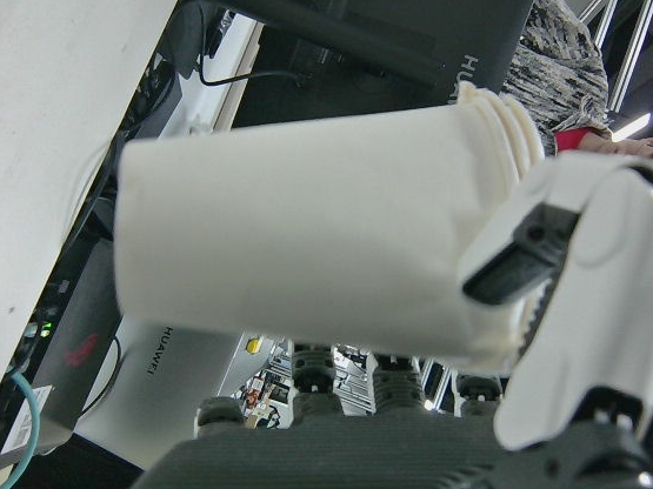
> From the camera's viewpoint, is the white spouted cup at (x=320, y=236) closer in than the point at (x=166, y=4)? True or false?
True
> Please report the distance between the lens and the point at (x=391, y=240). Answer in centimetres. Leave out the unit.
17
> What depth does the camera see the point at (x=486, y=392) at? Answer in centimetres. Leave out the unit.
17
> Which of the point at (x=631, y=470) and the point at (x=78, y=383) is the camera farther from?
point at (x=78, y=383)
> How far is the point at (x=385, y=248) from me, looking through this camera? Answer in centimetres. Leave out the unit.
17
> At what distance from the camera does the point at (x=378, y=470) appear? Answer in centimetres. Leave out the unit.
8
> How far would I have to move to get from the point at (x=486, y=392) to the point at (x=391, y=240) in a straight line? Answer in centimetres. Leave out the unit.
6
